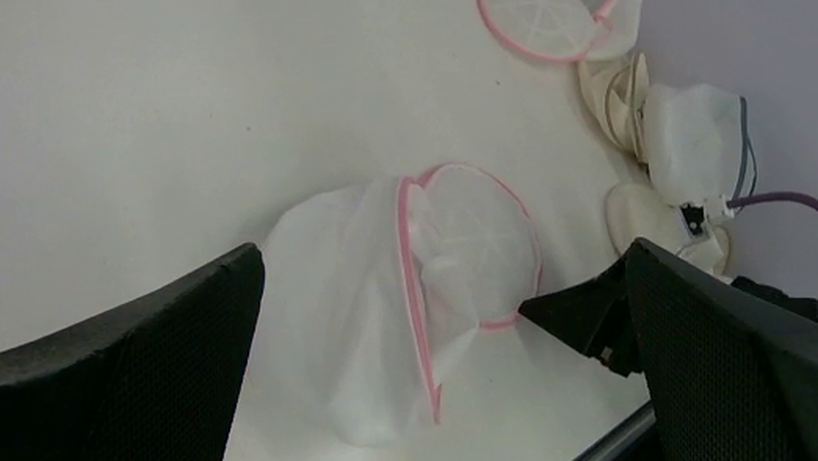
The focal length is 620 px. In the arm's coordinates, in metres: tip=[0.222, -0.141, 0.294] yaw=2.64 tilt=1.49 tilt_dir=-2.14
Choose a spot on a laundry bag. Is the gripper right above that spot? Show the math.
Laundry bag: at (390, 270)
Spot straight below the gripper: (134, 437)
Offset right in the image: about 0.108 m
Offset up in the image: about 0.099 m
Image right, in the arm's axes = (cos(yaw), sin(yaw)) = (cos(2.64), sin(2.64)) = (-0.877, 0.481)
Image up, in the arm's axes = (-sin(yaw), cos(yaw)) = (-0.481, -0.877)
Move = offset right * image right + offset up * image up = 0.108 * (-0.877, 0.481) + 0.099 * (-0.481, -0.877) = (-0.142, -0.035) m
New position = tip + move = (0.222, -0.141) + (-0.142, -0.035) = (0.080, -0.176) m
Length of the move = sqrt((-0.142)^2 + (-0.035)^2) = 0.146 m
Lined up (within 0.02 m)? 0.146 >= 0.02, so no
